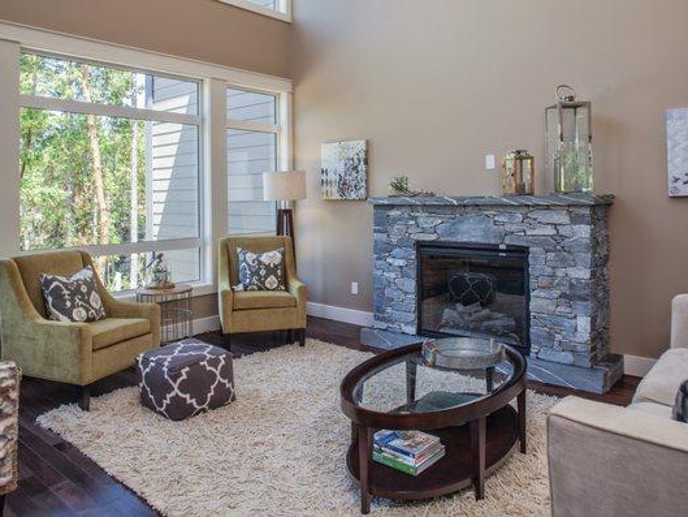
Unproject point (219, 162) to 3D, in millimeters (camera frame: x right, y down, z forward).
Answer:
(-1252, -964, 5486)

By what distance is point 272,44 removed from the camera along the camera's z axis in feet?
19.6

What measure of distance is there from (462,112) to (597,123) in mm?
1123

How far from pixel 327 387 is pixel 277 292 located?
55.1 inches

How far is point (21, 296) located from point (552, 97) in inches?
159

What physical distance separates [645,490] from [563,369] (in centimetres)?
273

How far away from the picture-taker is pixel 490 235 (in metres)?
4.26

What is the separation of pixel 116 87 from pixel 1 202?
1.44m

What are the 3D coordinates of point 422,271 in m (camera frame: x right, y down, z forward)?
(0.67, 0.11, 4.74)

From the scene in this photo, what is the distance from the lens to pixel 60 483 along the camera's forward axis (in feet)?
8.26

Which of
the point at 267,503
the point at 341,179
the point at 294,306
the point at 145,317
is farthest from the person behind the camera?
the point at 341,179

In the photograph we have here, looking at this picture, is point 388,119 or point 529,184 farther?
point 388,119

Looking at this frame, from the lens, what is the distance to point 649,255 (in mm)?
3902

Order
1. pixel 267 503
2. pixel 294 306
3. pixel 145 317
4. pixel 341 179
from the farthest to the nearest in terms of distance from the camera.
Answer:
pixel 341 179 > pixel 294 306 > pixel 145 317 > pixel 267 503

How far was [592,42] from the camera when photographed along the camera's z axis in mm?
4037

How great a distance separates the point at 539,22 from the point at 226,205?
3.26 m

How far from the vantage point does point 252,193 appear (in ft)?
19.7

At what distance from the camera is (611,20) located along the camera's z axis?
13.0 ft

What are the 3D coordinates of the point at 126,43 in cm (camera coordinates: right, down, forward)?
(-188, -186, 472)

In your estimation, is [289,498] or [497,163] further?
[497,163]

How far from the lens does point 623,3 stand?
3.90 m

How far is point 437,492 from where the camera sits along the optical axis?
2245 millimetres

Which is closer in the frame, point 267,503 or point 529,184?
point 267,503
